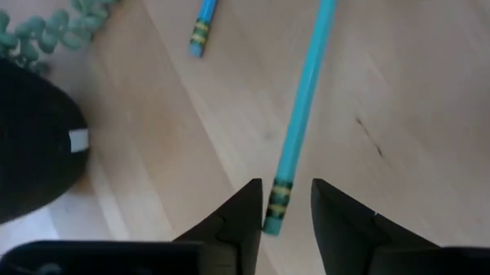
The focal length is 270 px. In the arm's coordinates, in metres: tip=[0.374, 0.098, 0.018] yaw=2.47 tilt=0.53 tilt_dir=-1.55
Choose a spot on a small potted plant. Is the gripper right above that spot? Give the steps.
Small potted plant: pixel (49, 32)
Going straight down, the gripper lands at: (302, 184)
Error right in the image ≈ -0.148 m
Error up in the image ≈ 0.091 m
Image right, in the arm's axes = (cos(yaw), sin(yaw)) = (cos(2.47), sin(2.47)) = (-0.783, 0.622)
Image up, in the arm's axes = (-sin(yaw), cos(yaw)) = (-0.622, -0.783)
Move = error right × image right + error up × image up = -0.148 × (-0.783, 0.622) + 0.091 × (-0.622, -0.783) = (0.059, -0.163) m
Goal = tip + move = (0.374, 0.098) + (0.059, -0.163) = (0.433, -0.065) m
Length of the move = √(0.059² + (-0.163)²) = 0.173 m
Lined up (within 0.02 m)? 0.173 ≥ 0.02, so no
